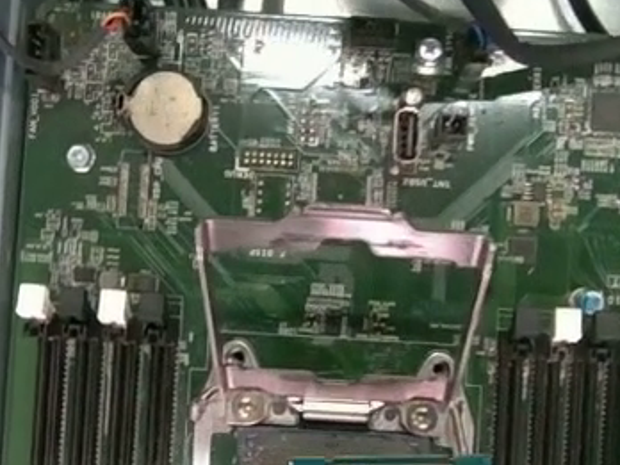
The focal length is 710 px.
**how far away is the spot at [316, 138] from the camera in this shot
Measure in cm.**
19.9cm

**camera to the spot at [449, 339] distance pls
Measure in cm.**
19.2cm

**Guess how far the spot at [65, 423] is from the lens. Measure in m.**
0.192m

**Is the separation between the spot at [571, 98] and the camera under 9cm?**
no

